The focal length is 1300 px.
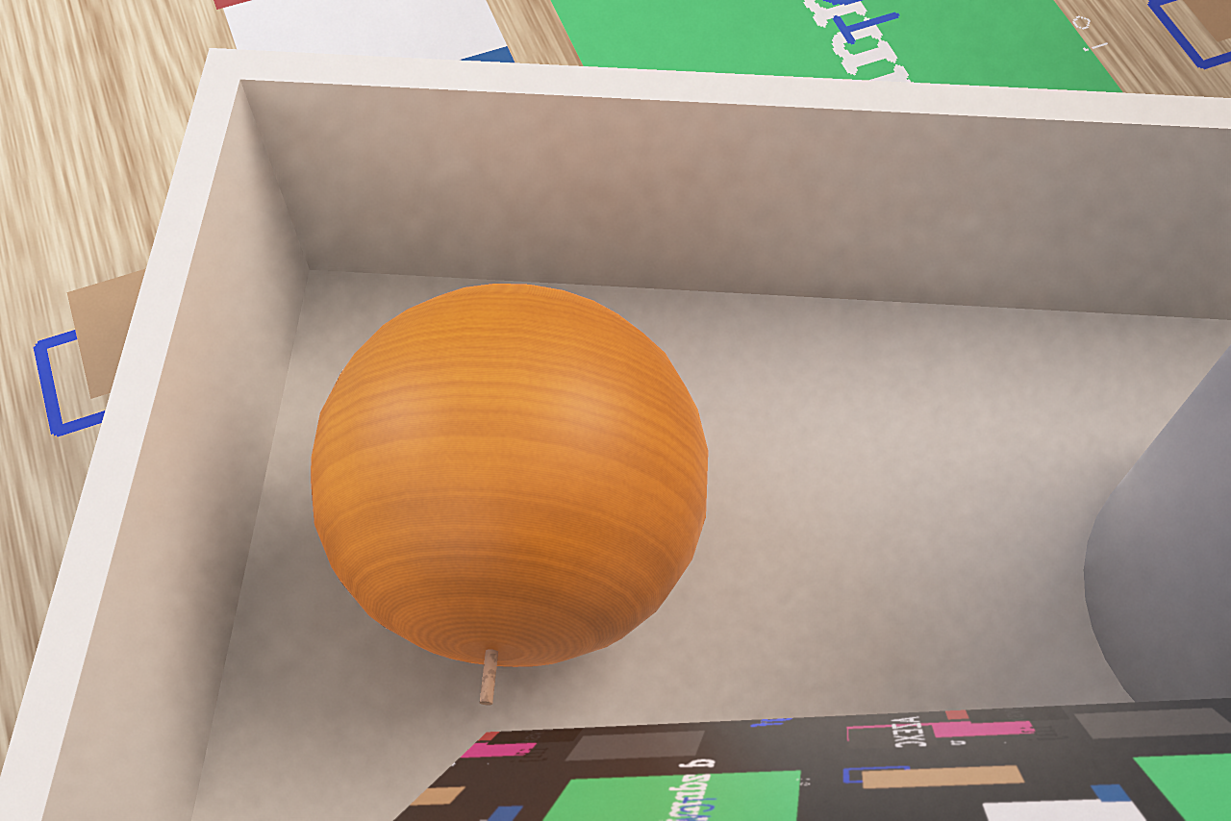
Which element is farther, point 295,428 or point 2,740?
point 295,428

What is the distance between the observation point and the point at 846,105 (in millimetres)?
276

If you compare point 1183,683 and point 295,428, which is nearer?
point 1183,683

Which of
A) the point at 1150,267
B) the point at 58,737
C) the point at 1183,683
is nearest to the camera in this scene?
the point at 58,737

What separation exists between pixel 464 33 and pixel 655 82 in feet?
0.419

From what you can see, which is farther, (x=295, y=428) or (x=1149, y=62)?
(x=1149, y=62)

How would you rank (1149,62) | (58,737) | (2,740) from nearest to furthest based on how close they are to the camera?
(58,737) < (2,740) < (1149,62)

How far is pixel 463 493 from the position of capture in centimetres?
22.9

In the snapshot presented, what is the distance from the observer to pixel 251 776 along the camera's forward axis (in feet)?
0.919

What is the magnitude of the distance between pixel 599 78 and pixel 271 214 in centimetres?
8.7

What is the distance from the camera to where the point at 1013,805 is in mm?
153

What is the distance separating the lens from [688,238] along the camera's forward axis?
320 millimetres

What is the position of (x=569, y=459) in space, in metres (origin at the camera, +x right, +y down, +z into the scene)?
(-0.008, 0.009, 0.231)

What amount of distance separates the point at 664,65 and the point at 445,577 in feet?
0.662

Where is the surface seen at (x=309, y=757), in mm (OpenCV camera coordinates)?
(-67, 75, 282)

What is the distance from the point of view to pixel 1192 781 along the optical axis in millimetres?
156

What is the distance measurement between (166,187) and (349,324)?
2.86 inches

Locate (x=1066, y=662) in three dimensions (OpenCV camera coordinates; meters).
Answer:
(0.101, 0.057, 0.292)

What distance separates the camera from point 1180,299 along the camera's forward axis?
32.9cm

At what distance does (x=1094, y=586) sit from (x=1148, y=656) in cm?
2.3

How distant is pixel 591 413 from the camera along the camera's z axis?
0.770 feet

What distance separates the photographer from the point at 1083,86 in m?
0.377

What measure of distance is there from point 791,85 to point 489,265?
9.6 centimetres
